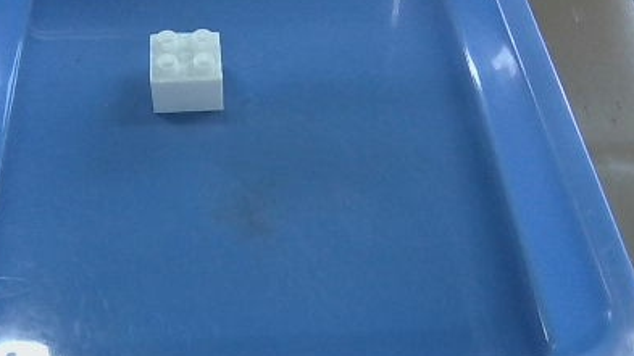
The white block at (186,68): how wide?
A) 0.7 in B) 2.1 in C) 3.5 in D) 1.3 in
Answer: D
